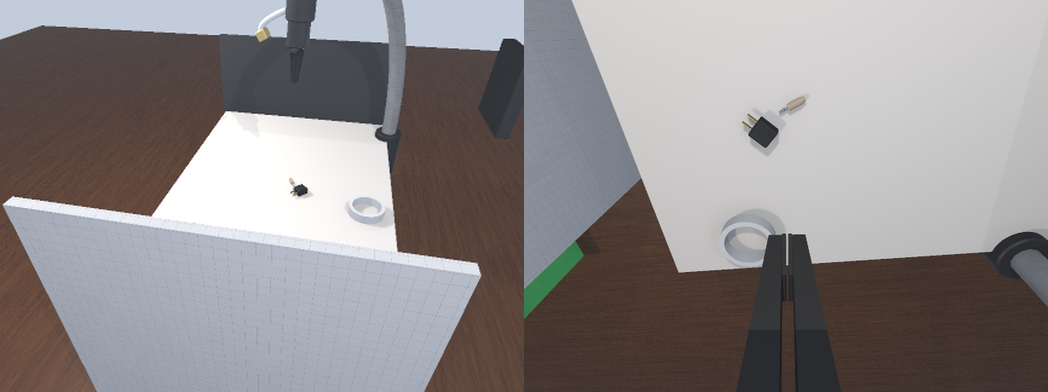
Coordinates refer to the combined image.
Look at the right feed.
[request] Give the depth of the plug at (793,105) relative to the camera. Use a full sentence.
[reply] The scene depth at the plug at (793,105) is 376 millimeters.
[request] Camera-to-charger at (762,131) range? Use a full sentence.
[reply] The camera's distance to the charger at (762,131) comes out to 384 millimeters.
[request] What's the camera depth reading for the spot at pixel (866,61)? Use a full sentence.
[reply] From where the picture was taken, the spot at pixel (866,61) is about 358 millimeters away.
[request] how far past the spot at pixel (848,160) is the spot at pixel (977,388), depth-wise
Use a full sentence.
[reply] Relative to the spot at pixel (848,160), the spot at pixel (977,388) is further back by 1567 millimeters.
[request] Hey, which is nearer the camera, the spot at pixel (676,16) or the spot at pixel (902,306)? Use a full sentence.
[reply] Between the spot at pixel (676,16) and the spot at pixel (902,306), the one more in the foreground is the spot at pixel (676,16).
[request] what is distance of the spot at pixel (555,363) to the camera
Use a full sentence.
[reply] Measured from the camera, the spot at pixel (555,363) is 1950 millimeters away.
